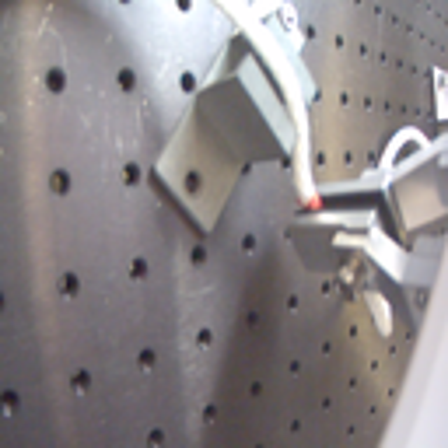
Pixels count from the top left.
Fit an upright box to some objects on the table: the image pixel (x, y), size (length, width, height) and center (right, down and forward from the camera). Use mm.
- gray metal angle bracket: [239, 117], [50, 29, 29], [4, -24, 129] mm

